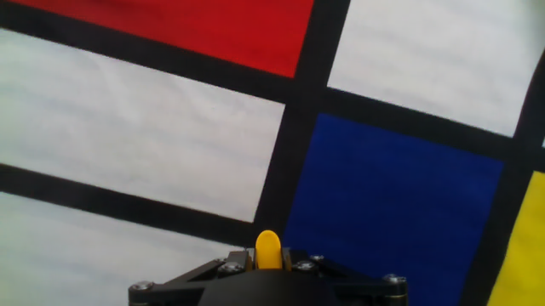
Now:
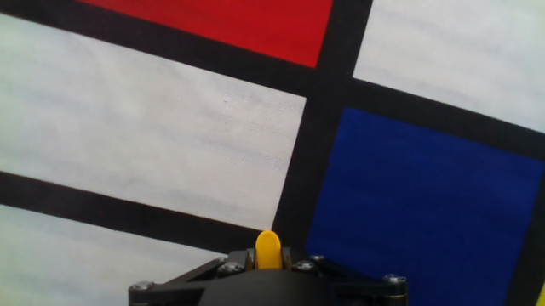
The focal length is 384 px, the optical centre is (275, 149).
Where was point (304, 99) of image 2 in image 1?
[283, 105]
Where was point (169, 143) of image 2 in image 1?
[164, 144]
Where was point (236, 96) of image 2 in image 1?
[223, 103]
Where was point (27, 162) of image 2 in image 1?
[43, 161]
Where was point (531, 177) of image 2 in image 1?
[492, 176]
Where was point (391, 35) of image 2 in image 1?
[362, 48]
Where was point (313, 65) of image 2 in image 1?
[292, 76]
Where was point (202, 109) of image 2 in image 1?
[193, 114]
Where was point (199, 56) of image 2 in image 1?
[190, 68]
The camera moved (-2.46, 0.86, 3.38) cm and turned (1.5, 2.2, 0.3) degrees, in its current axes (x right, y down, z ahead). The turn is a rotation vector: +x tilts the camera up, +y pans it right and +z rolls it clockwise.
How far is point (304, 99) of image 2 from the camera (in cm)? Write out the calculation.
Same point in image 1: (283, 105)
Lens distortion: small
Without the rotation = (283, 105) rotated by (-1.5, -2.2, -0.3) degrees = (268, 115)
Parallax in x = 268 - 304 = -36 px
Pixels from centre = 268 - 275 = -7 px
Depth = (focal length * move right - pixels from centre * move ahead) / parallax = (384 * (-2.46) - (-7) * 3.38) / (-36) = (-944.64 - (-23.66)) / (-36) = -920.98 / (-36) = 25.6 cm
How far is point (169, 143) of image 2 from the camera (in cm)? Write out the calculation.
Same point in image 1: (164, 144)
Lens distortion: small
Without the rotation = (164, 144) rotated by (-1.5, -2.2, -0.3) degrees = (148, 155)
Parallax in x = 148 - 169 = -21 px
Pixels from centre = 148 - 275 = -127 px
Depth = (focal length * move right - pixels from centre * move ahead) / parallax = (384 * (-2.46) - (-127) * 3.38) / (-21) = (-944.64 - (-429.26)) / (-21) = -515.38 / (-21) = 24.5 cm
